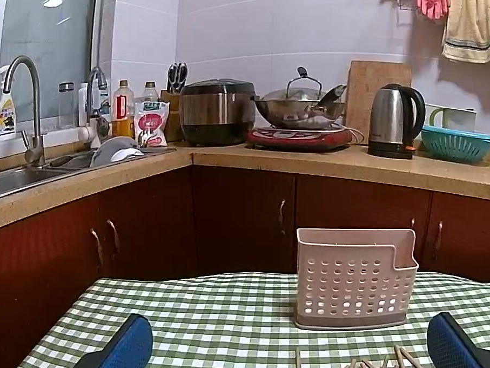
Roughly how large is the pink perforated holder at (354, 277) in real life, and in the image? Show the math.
True size ≈ 15.6 cm
Edges: (355, 329), (356, 229)
Size in pixels = √((356 − 355)² + (329 − 229)²) = 100 px
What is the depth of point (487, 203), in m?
0.726
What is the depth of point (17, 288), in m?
0.491
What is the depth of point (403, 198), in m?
0.807
